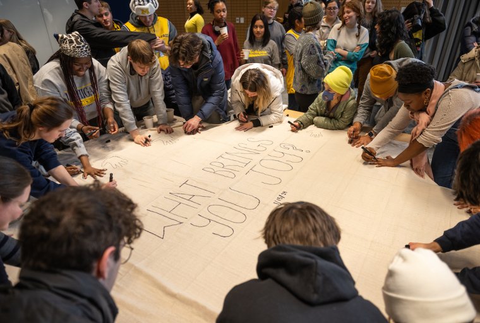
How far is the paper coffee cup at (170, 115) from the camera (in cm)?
257.0
